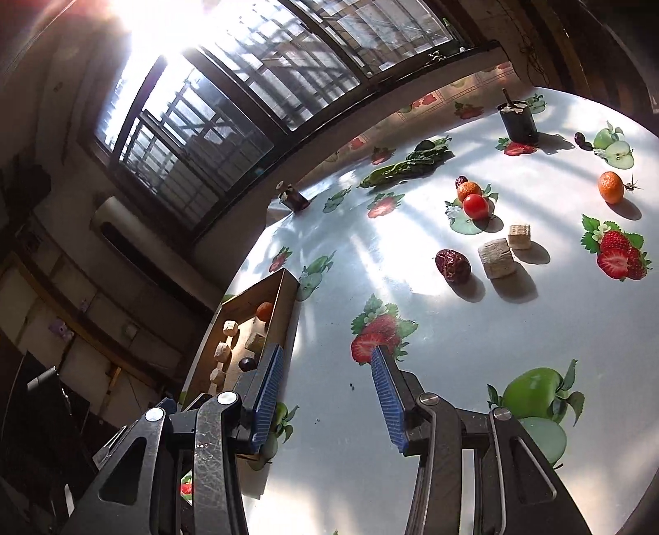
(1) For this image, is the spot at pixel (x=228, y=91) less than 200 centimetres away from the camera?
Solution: Yes
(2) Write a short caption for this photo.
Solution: Gripper over a sunlit table of small foods
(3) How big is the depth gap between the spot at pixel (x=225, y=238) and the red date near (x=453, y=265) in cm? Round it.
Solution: Approx. 158 centimetres
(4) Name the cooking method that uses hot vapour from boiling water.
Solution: Steaming
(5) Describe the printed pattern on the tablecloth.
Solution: Strawberries and green apples
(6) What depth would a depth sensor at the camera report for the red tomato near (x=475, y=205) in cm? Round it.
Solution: Approx. 23 centimetres
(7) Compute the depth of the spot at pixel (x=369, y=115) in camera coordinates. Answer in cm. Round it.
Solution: Approx. 103 centimetres
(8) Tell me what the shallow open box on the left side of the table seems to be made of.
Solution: Cardboard or thin wood
